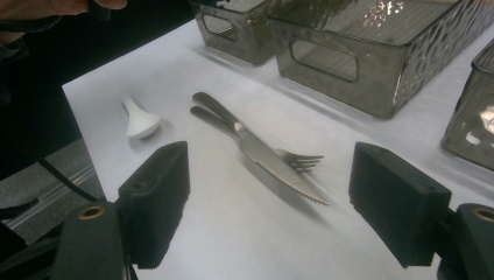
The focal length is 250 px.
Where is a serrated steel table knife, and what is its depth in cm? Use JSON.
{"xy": [256, 149], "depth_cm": 23.0}
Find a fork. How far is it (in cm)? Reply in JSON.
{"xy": [301, 162], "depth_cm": 22.6}
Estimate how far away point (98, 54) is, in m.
1.204
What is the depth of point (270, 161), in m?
0.216
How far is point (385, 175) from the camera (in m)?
0.080
